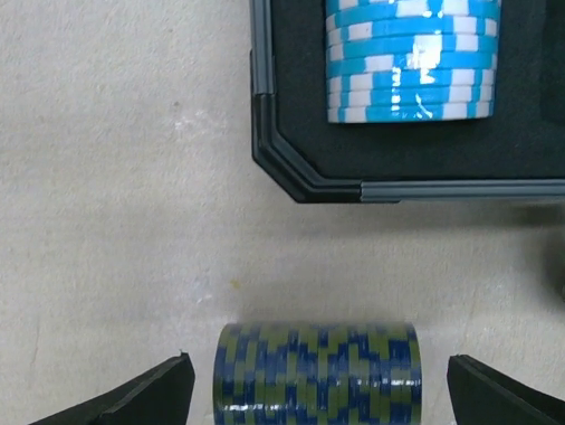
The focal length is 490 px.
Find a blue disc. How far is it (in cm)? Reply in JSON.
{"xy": [409, 7], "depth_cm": 9.6}
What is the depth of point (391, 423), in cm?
15.1
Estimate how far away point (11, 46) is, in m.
0.162
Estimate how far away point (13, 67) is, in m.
0.163
